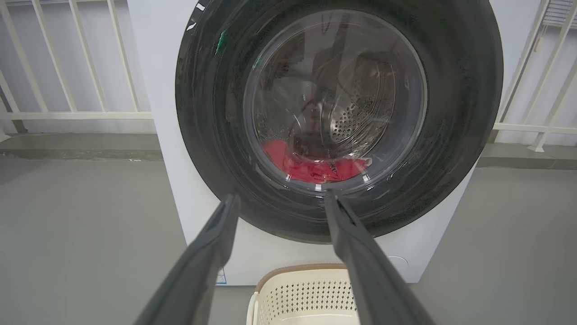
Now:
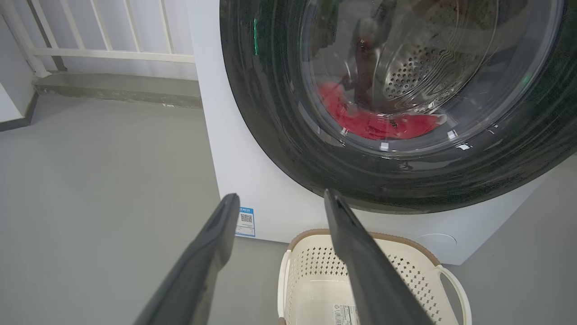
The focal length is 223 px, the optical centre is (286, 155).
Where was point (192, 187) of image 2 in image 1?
[161, 242]
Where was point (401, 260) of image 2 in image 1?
hidden
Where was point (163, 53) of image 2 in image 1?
[130, 111]
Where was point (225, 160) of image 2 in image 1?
[191, 213]
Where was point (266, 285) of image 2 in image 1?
out of view
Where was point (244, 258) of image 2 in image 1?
[217, 308]
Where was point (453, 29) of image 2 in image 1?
[361, 94]
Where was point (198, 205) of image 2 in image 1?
[168, 259]
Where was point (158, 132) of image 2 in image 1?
[125, 189]
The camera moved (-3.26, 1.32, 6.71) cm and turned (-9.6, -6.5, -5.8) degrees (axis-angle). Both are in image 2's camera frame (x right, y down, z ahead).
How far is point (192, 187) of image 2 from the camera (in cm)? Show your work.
Same point in image 1: (161, 242)
Lens distortion: small
With the camera's turn undone = (161, 242) rotated by (9.6, 6.5, 5.8) degrees = (191, 187)
Shift in x = 191 - 192 = -1 px, too small to triangulate
Estimated depth ~ 66.9 cm
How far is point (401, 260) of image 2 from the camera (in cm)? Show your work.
Same point in image 1: hidden, so can't triangulate
Estimated depth ~ 42.2 cm
